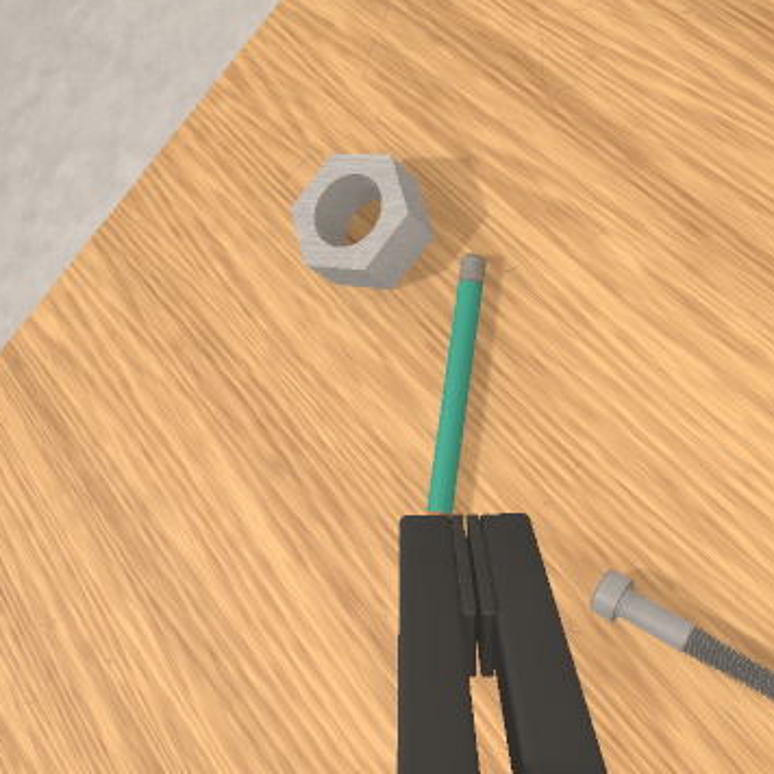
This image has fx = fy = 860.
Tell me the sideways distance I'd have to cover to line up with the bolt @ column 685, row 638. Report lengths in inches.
Maybe 2.3 in right.

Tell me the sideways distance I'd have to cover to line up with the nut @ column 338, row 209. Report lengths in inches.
Maybe 1.3 in left.

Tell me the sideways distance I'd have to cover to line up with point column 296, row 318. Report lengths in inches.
Maybe 1.9 in left.

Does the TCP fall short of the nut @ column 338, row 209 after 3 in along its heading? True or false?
true

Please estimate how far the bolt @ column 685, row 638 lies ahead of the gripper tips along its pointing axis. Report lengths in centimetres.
Estimated 3.9 cm.

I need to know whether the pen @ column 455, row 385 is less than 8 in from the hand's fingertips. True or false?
true

